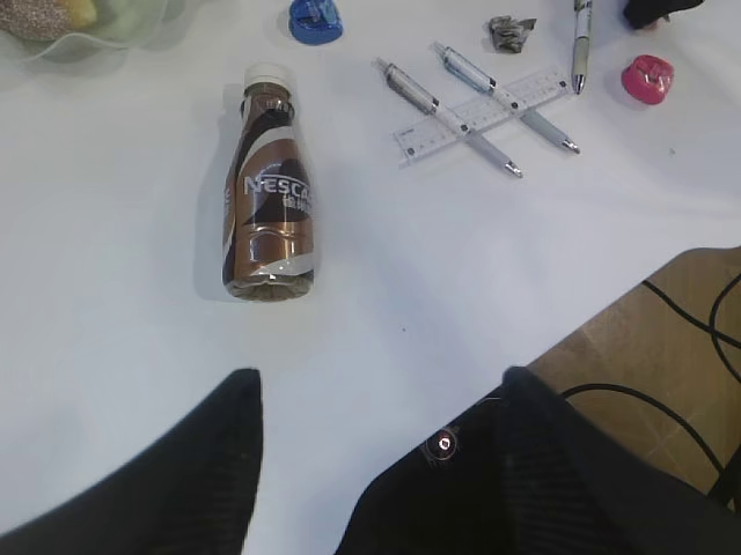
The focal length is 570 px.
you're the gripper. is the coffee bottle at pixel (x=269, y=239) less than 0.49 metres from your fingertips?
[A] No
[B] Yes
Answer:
[B]
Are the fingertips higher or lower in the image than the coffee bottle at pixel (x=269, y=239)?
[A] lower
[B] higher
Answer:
[A]
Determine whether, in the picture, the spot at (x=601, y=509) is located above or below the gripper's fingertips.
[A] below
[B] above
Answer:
[A]
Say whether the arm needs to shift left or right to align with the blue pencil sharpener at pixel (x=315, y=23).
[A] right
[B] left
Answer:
[B]
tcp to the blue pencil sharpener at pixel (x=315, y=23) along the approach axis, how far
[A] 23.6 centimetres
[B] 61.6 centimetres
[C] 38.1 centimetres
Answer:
[C]
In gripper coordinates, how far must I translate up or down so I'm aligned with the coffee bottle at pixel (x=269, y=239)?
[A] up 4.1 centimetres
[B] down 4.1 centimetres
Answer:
[B]
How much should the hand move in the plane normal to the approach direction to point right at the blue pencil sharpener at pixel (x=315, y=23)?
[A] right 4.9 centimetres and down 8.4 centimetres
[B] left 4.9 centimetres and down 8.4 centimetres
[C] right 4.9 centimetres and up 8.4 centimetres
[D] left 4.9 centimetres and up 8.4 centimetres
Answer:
[D]
